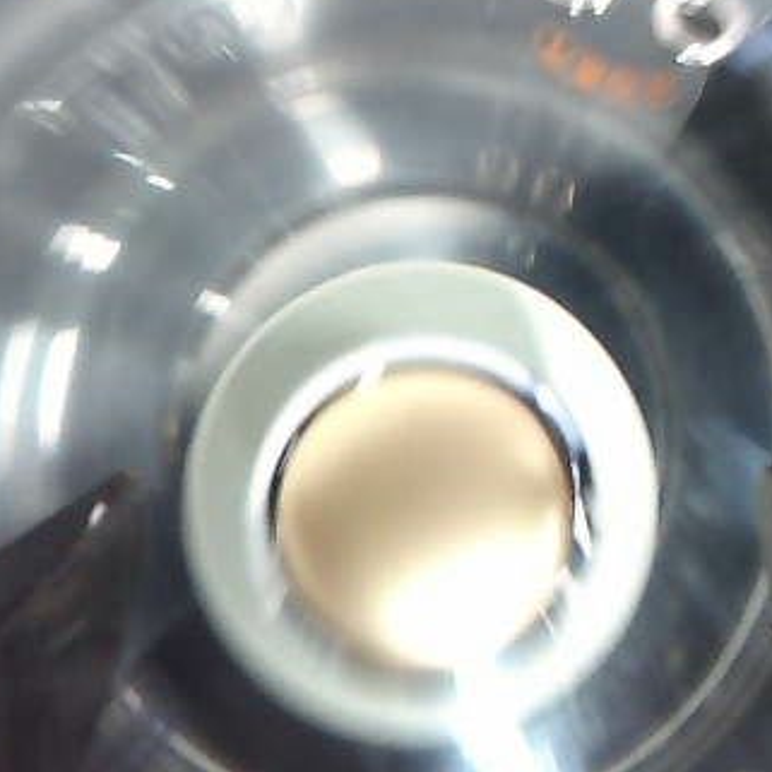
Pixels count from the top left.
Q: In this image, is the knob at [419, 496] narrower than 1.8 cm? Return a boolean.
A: false
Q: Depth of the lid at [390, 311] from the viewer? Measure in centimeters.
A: I'd say 15.2 cm.
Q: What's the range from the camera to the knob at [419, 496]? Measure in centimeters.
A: Estimated at 14.1 cm.
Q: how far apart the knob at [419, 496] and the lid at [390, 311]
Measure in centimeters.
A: Just about 2.6 cm.
